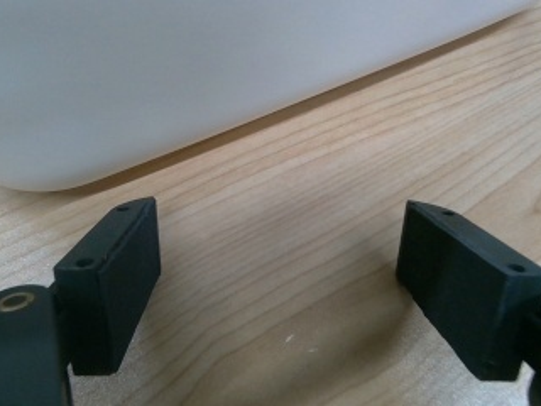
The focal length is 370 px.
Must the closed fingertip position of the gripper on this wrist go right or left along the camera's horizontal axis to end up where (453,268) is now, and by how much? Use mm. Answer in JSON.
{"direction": "right", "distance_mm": 35}

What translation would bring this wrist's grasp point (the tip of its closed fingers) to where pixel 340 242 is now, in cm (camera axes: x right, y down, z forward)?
(2.0, 0.5, 0.0)

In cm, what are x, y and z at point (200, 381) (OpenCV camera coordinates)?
(-1.8, 4.6, 9.3)

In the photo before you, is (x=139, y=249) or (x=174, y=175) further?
(x=174, y=175)

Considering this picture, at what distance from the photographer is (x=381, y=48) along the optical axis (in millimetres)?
125

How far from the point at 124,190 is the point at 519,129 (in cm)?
14.3

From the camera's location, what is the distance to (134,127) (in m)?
0.098

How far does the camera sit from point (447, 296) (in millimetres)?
77

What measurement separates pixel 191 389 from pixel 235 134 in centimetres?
8.2

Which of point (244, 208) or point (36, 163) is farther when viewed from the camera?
point (244, 208)

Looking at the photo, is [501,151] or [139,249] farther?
[501,151]

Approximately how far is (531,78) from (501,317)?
13.1 cm

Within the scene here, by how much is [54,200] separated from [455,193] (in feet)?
0.430

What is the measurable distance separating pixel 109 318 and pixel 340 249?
0.231ft

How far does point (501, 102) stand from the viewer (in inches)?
5.80

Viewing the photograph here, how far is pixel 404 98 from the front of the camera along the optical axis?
145mm

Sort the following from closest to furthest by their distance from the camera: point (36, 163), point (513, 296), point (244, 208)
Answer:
point (513, 296) → point (36, 163) → point (244, 208)

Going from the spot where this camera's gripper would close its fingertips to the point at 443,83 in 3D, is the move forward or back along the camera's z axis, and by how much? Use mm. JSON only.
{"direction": "forward", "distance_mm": 36}

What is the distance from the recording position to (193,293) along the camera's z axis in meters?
0.103

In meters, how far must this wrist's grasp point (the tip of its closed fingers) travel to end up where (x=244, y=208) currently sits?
0.012

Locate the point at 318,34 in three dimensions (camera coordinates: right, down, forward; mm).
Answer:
(13, -48, 106)

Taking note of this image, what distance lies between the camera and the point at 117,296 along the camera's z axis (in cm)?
6.8

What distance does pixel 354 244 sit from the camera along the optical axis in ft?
0.375

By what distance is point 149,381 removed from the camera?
0.091 metres

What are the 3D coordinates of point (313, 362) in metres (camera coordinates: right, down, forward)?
(0.011, 0.042, 0.097)

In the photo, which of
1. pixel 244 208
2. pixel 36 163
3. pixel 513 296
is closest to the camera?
pixel 513 296

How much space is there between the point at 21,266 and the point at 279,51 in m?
0.097
